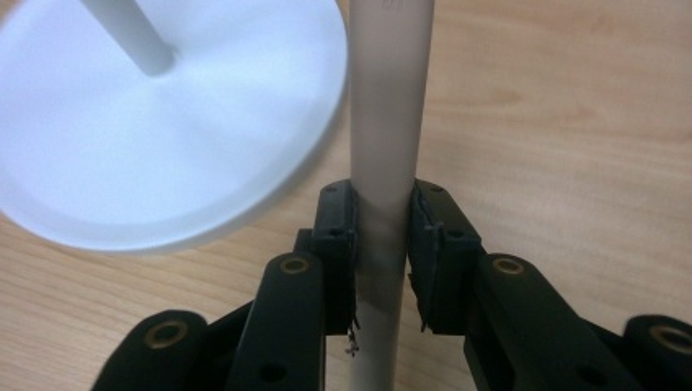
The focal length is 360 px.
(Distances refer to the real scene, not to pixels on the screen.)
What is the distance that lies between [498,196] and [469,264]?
0.11 m

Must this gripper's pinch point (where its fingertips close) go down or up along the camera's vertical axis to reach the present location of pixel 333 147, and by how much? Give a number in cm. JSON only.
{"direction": "up", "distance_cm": 3.1}

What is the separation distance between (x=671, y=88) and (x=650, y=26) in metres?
0.04

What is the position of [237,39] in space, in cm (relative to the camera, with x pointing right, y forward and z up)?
(-6.0, 19.7, 8.7)

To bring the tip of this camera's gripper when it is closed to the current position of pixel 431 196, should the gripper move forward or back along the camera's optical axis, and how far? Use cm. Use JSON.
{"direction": "back", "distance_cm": 2.1}

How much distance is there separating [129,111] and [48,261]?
84mm

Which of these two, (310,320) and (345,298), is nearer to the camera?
(310,320)

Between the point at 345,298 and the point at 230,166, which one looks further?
the point at 230,166

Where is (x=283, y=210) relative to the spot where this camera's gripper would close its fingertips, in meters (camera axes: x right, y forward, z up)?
(-0.039, 0.060, -0.001)

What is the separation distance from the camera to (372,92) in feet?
0.25

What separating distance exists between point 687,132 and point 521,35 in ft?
0.31

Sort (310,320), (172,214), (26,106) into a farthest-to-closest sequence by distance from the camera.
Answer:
1. (26,106)
2. (172,214)
3. (310,320)

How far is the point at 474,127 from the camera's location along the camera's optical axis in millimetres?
181

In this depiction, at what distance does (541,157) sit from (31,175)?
0.25 meters

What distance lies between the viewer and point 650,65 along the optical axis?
0.19 m

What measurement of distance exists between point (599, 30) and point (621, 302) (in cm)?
14.7

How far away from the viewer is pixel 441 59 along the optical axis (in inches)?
7.72

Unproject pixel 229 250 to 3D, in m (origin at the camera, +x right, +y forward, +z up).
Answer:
(-0.055, 0.168, -0.026)

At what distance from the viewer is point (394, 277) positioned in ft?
0.32

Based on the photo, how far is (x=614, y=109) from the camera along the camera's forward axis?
7.07 inches

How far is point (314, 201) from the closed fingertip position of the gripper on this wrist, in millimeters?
65

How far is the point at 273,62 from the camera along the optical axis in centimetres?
19.0

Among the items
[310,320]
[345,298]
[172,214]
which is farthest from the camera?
[172,214]

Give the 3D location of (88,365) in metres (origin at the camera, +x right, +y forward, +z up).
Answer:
(-0.113, 0.155, -0.075)

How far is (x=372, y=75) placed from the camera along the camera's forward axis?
0.07 metres

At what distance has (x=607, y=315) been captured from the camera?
149 millimetres

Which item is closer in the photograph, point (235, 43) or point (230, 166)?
point (230, 166)
